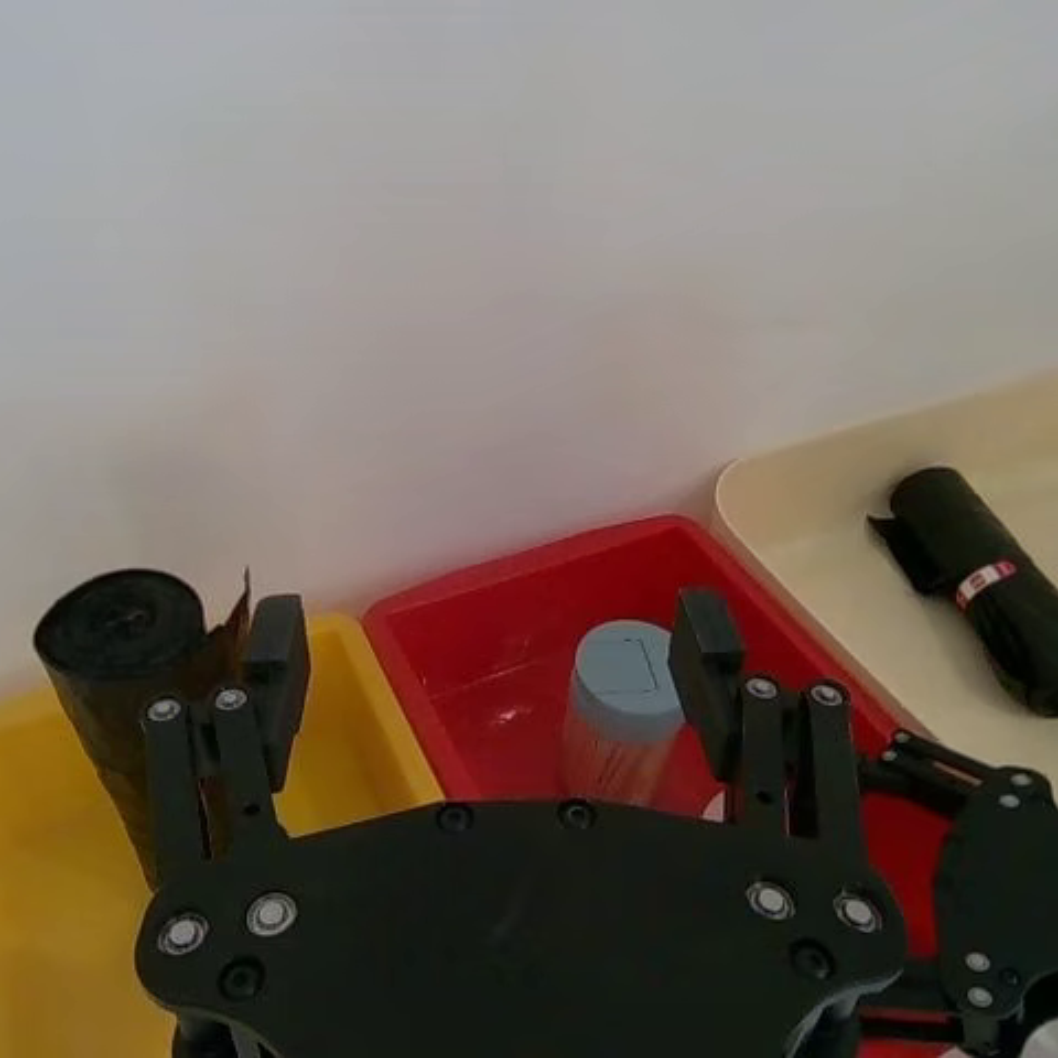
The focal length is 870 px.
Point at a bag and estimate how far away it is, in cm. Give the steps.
Pixel: (1001, 589)
Edges: (969, 623), (1035, 565)
Span in pixels = sqrt((1035 - 969)**2 + (623 - 565)**2) = 88 px
Real span ~ 4.9 cm
Depth = focal length * real span / span in pixels = 870 * 4.9 / 88 = 48.4 cm
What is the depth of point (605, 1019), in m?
0.089
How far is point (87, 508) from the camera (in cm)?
33.9
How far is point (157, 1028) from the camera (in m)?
0.326
